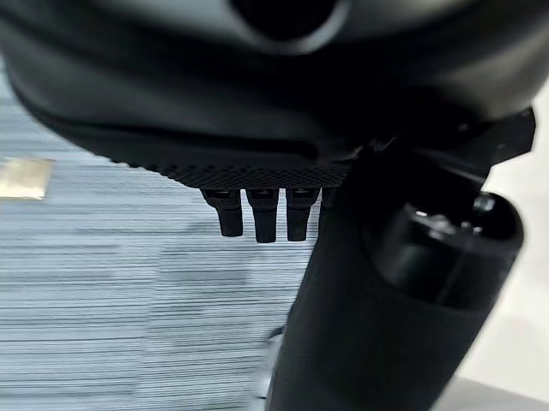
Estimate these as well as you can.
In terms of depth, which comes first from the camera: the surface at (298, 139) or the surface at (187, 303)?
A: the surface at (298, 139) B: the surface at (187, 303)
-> A
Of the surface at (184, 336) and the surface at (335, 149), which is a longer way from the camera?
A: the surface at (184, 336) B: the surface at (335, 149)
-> A
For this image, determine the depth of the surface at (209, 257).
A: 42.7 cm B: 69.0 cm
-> B
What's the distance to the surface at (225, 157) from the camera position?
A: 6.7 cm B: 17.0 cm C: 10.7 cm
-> A
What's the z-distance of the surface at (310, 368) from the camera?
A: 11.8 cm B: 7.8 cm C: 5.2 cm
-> B
